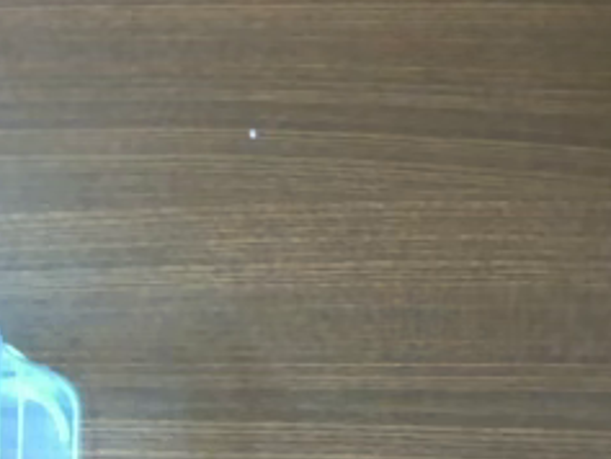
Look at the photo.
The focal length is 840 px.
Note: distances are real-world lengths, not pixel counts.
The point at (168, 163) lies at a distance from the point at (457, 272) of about 0.14 meters.
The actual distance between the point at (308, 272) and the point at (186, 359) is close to 0.06 meters.
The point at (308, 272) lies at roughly 0.36 meters from the camera.
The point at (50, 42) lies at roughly 0.41 meters from the camera.
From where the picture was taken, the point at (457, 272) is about 0.35 meters away.
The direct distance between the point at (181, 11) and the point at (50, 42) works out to 0.06 meters.
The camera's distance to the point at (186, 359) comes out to 0.36 meters.
